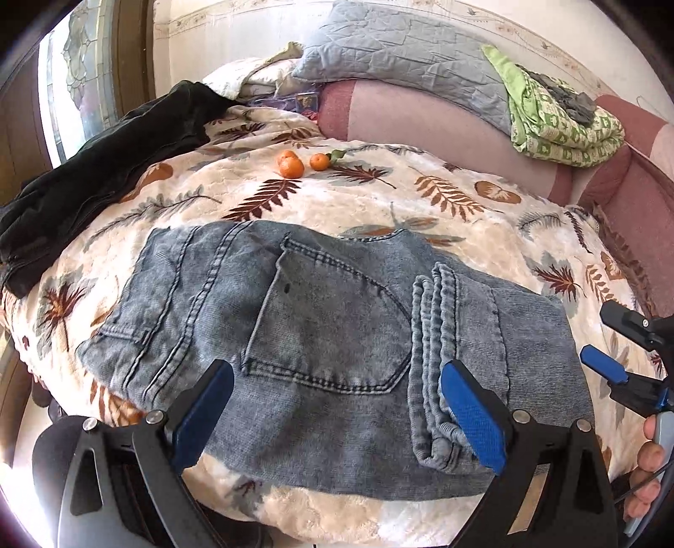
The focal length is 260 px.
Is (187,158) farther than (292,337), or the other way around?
(187,158)

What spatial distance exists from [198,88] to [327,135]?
388mm

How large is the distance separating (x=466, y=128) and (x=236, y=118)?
62.4 cm

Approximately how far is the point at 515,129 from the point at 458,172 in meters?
0.212

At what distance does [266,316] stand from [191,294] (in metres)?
0.064

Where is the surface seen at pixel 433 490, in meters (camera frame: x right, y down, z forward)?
(0.056, 0.115, 0.108)

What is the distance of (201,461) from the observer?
5.14 inches

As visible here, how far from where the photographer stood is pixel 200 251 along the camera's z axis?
184 mm

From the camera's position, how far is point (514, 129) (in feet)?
1.396

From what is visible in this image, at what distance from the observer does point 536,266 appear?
0.296 metres

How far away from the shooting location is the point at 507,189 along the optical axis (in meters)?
0.495

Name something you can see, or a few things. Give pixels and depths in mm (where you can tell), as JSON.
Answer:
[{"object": "leg hems", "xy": [433, 372], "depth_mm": 162}, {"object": "black garment", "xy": [105, 168]}, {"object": "leaf-print blanket", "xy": [378, 199], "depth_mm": 353}, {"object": "pink headboard cushion", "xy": [420, 126], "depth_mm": 536}, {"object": "grey pillow", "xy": [399, 50]}, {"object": "green folded blanket", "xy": [560, 119]}]

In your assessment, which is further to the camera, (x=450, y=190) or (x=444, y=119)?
(x=444, y=119)

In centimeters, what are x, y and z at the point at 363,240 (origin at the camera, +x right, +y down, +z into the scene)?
(3.0, -5.2, 27.2)

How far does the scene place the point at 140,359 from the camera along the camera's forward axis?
127 mm

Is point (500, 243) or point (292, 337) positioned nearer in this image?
point (292, 337)

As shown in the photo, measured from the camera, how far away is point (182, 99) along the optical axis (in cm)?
37.9

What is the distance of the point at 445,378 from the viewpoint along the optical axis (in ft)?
0.329
